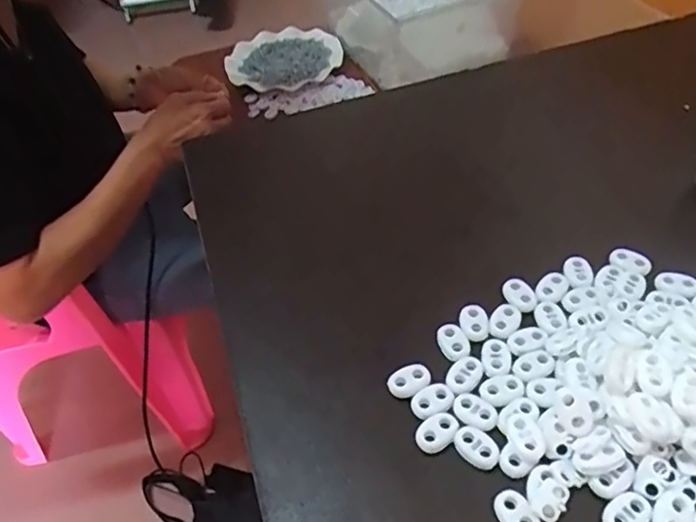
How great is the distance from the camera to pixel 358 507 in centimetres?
27.8

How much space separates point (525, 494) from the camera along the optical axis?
267mm

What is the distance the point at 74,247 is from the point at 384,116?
399 mm

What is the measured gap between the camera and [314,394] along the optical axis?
0.321 meters

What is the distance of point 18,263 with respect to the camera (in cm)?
65.9

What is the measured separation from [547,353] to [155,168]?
1.921 feet

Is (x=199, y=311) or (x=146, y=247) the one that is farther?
(x=199, y=311)

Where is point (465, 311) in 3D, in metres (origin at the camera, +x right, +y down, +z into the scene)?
(0.066, 0.028, 0.335)

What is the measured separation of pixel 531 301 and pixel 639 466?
0.102 meters

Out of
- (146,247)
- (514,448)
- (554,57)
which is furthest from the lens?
(146,247)

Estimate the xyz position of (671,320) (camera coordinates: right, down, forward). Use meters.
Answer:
(0.166, 0.030, 0.307)

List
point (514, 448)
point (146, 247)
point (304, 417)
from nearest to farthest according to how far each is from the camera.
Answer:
point (514, 448) < point (304, 417) < point (146, 247)

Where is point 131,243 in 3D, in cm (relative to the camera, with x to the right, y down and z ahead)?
(-28.4, -2.3, 78.6)

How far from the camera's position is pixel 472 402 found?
298 mm

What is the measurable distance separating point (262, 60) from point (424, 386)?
0.800m

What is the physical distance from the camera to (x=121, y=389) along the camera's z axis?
1131mm

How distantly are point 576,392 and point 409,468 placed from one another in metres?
0.087

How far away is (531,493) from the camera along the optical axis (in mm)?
265

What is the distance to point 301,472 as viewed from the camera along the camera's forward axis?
0.942 feet

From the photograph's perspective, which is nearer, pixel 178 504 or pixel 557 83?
pixel 557 83

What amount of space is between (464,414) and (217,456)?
922mm

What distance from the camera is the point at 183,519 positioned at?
1039 millimetres

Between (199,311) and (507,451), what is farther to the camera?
(199,311)
